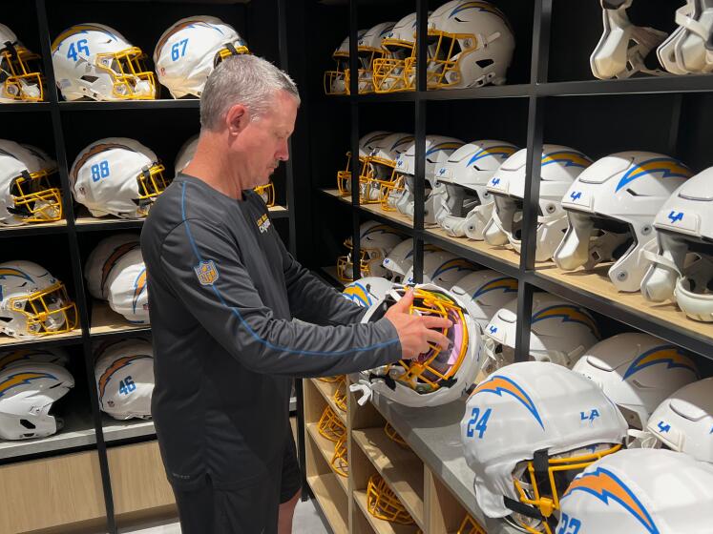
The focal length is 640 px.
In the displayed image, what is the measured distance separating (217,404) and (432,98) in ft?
3.60

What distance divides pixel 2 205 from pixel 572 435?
6.91 feet

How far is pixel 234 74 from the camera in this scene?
4.56ft

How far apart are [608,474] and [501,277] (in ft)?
3.57

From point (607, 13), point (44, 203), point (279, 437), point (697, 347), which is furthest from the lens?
point (44, 203)

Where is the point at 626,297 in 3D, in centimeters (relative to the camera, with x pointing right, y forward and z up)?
(56, 134, -6)

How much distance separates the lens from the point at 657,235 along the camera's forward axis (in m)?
1.25

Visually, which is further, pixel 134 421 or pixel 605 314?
pixel 134 421

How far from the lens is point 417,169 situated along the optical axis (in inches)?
82.1

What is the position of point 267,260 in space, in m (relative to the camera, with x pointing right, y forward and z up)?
(-0.22, 1.60, 0.02)

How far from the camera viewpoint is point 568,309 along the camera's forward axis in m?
1.74

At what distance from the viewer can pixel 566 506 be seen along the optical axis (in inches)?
41.1

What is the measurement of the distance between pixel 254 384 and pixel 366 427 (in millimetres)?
726

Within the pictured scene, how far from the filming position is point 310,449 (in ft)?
9.32

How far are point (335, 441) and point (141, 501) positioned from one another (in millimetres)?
881

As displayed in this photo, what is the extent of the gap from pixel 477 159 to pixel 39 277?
173 cm

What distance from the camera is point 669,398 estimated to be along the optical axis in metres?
1.30

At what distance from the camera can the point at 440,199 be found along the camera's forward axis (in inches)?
82.0

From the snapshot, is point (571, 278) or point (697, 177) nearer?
point (697, 177)

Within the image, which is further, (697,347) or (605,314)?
(605,314)

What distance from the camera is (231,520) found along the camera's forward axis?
156 cm

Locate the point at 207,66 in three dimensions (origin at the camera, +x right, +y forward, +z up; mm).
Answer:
(-560, 2380, 755)

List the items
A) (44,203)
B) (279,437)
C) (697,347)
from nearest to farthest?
(697,347)
(279,437)
(44,203)
